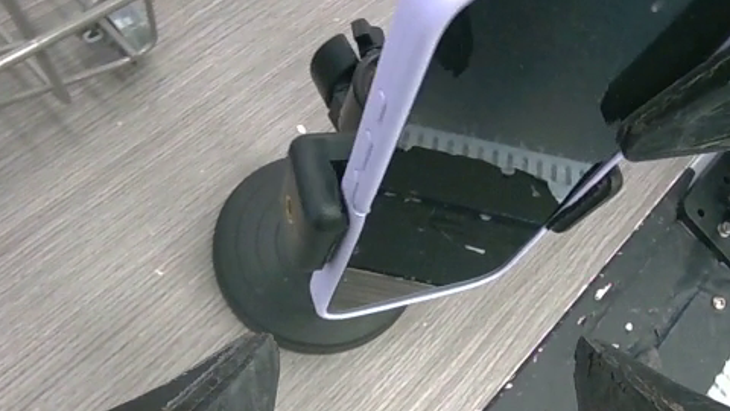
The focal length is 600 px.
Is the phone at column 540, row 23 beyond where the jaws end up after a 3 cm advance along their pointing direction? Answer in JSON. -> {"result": false}
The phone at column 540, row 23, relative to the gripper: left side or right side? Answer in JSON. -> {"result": "right"}
